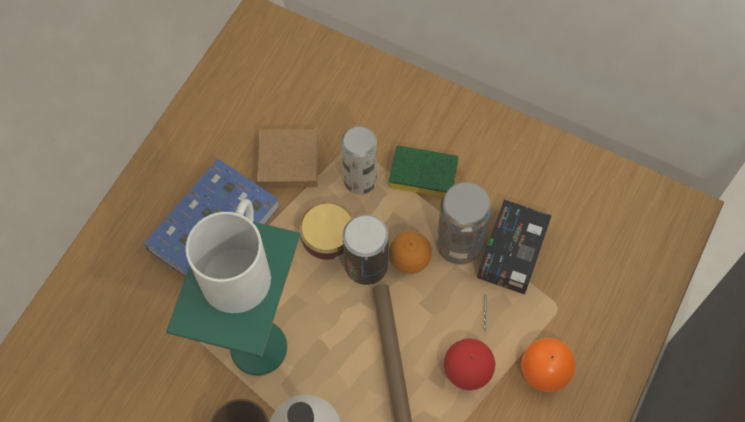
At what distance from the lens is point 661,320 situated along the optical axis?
1.541m

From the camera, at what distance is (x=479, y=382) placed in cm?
145.0

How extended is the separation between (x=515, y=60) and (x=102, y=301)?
79.9 centimetres

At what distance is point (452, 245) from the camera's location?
4.963ft

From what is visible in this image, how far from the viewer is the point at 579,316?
5.068ft

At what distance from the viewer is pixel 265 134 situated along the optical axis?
5.405 ft

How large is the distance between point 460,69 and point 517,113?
235 millimetres

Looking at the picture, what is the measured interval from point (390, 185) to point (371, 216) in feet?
0.511

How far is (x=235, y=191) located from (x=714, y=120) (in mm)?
772

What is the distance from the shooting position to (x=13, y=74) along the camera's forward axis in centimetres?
250.3

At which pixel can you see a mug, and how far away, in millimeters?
(228, 258), 1277 millimeters

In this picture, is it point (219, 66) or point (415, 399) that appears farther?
point (219, 66)

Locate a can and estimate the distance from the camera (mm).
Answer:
(365, 249), 1458 mm

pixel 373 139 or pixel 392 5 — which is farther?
pixel 392 5

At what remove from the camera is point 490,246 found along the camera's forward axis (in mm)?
1547

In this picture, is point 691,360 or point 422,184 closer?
point 422,184

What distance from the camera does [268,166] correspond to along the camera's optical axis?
1.624m

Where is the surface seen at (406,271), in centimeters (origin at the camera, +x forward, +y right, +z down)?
(153.9, 5.1, 9.0)

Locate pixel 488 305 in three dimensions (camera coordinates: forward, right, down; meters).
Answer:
(1.550, 0.175, 0.142)
